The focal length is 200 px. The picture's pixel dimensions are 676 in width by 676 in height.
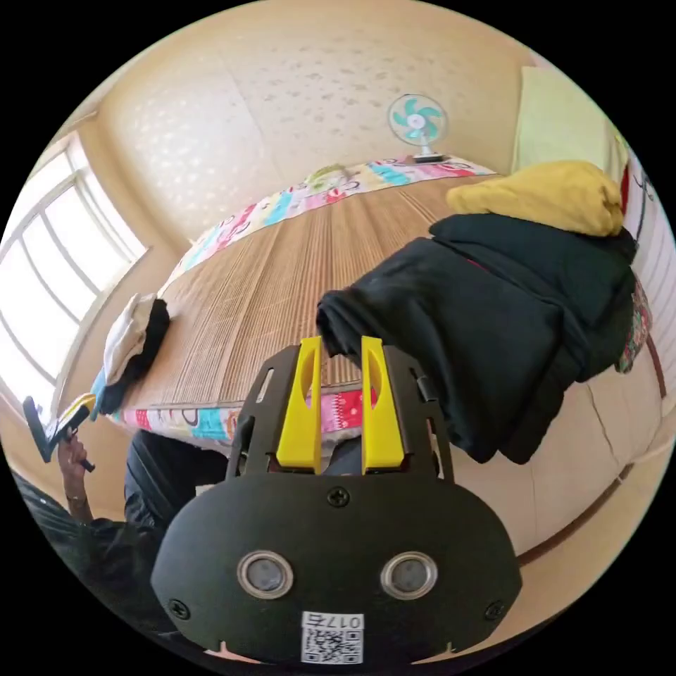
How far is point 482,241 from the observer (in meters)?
0.267

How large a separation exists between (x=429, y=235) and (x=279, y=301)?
0.414 meters

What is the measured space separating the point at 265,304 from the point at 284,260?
0.658 feet

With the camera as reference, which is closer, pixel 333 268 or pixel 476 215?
pixel 476 215

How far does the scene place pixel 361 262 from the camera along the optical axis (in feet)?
1.459

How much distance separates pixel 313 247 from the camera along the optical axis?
56.8 cm

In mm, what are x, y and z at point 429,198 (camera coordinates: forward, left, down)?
(553, -338, -541)

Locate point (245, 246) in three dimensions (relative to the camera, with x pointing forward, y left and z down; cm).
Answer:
(83.0, 45.3, -48.9)

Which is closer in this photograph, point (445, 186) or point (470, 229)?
point (470, 229)

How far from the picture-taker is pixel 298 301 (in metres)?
0.435

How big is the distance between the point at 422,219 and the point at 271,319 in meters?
0.512

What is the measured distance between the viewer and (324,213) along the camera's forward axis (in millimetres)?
726

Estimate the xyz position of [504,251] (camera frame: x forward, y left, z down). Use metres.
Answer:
(0.232, -0.277, -0.156)

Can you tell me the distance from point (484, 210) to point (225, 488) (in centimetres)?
45.3

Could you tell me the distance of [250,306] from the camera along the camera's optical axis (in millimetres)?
493

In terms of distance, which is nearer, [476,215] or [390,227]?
[476,215]

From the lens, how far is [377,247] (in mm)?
458

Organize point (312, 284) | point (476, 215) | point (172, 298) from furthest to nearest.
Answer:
point (172, 298) > point (312, 284) > point (476, 215)

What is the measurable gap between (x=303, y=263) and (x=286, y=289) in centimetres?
10.9

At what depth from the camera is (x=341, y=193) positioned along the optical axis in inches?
33.17

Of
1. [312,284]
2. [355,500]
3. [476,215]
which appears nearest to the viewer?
[355,500]

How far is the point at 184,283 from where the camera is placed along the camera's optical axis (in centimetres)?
92.1

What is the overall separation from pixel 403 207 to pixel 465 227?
368mm
